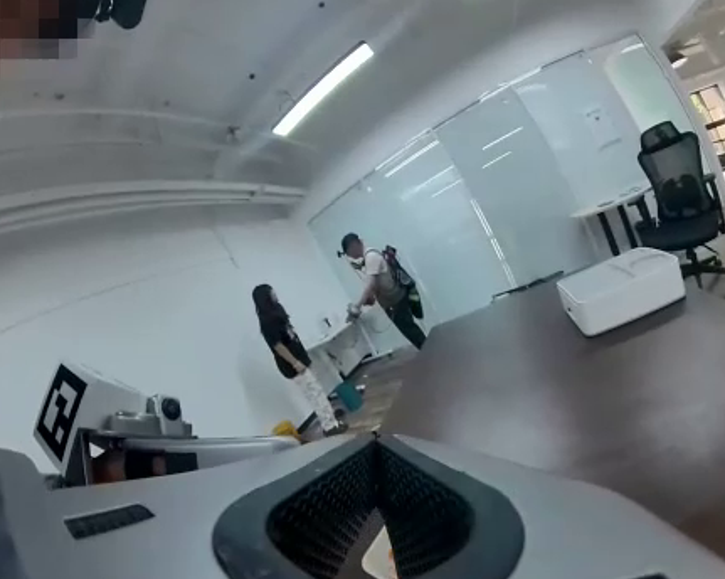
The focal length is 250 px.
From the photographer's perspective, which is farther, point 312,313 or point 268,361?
point 312,313

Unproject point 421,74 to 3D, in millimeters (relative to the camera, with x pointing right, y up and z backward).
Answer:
(664, 2582, -2528)

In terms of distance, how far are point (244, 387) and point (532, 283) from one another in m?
3.297

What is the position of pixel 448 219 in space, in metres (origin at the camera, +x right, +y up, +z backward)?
(1.014, 0.844, -2.899)

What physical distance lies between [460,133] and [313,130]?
1.954 meters

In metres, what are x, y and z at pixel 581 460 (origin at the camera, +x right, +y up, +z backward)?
(0.269, -0.207, -0.210)

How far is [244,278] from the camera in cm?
277.2

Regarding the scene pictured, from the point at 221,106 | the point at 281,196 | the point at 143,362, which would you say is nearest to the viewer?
the point at 143,362

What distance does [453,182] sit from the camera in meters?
2.760

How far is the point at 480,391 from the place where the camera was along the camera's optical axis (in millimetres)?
475

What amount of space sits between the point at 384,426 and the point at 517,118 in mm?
3229

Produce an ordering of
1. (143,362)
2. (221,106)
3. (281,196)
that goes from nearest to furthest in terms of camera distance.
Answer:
(143,362) → (221,106) → (281,196)

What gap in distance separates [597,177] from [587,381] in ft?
9.939

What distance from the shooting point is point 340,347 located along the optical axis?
339.9 centimetres

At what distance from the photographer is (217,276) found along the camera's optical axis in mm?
2536

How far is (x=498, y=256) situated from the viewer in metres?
2.738

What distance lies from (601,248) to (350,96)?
3.536 meters

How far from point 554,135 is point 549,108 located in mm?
313

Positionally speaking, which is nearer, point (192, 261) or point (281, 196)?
point (192, 261)

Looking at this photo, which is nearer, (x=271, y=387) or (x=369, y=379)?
(x=271, y=387)

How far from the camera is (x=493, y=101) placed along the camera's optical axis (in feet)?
7.562

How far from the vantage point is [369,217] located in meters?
3.338

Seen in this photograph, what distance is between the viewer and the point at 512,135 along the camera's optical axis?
7.624 feet
